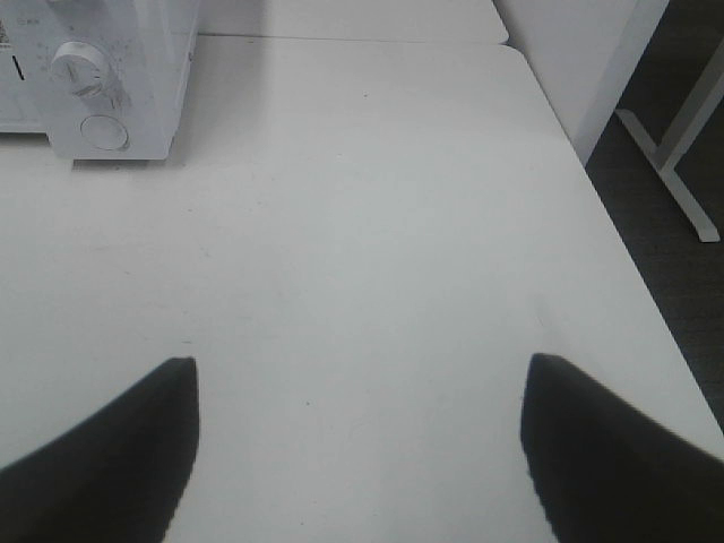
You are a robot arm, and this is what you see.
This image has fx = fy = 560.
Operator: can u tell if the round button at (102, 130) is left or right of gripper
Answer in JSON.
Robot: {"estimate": "left"}
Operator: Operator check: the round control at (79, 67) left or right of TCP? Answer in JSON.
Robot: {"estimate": "left"}
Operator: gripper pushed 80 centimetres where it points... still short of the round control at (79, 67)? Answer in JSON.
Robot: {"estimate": false}
